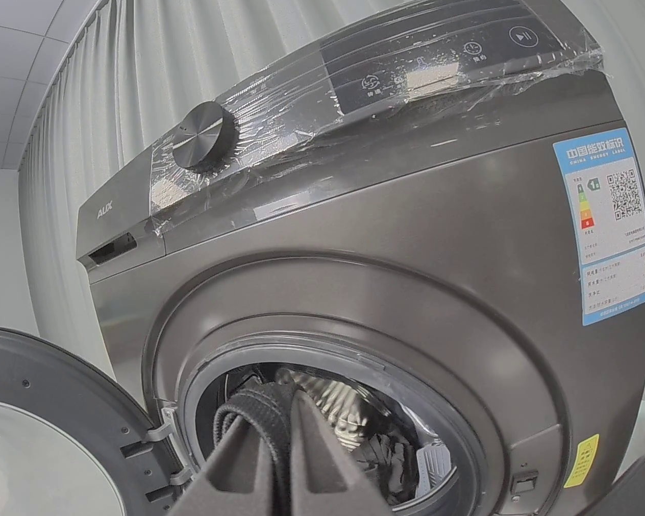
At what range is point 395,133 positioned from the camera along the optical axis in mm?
150

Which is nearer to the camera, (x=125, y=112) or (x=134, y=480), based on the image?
(x=134, y=480)

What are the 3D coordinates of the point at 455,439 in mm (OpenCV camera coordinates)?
(101, 130, 164)

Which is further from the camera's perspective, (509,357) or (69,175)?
(69,175)

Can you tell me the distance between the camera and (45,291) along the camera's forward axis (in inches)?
69.17

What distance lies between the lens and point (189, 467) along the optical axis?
27.7 cm

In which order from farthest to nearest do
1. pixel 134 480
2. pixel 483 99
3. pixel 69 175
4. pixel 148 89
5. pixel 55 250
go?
pixel 55 250, pixel 69 175, pixel 148 89, pixel 134 480, pixel 483 99

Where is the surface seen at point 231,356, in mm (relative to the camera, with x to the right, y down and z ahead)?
(-79, 89, 220)

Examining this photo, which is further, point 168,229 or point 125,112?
point 125,112

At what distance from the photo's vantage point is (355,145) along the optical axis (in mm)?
158

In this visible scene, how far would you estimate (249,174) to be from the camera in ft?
0.584

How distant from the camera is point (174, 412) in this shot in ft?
0.896

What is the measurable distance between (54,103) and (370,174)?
3.212 metres

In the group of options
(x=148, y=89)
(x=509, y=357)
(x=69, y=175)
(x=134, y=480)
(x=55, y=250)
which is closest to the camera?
(x=509, y=357)

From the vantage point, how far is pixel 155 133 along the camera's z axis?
89.1 cm

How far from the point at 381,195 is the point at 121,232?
0.847 ft

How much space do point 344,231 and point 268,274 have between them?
71mm

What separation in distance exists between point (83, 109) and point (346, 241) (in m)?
2.137

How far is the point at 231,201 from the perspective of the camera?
7.52 inches

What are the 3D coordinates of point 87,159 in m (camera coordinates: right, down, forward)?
(-1.400, -0.605, 1.157)

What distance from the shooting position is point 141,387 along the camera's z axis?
0.276 metres

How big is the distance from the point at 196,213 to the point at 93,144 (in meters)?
1.640

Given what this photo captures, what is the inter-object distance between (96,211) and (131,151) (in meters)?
1.002
